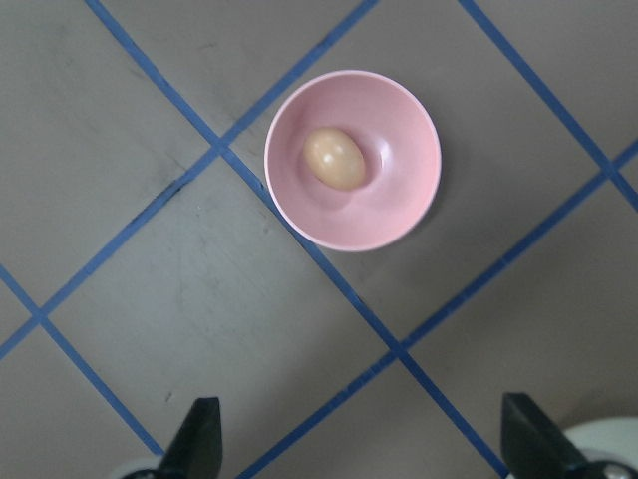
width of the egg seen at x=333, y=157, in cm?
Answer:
4.1 cm.
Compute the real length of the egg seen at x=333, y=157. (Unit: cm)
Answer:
5.9 cm.
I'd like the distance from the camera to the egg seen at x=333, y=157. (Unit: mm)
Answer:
373 mm.
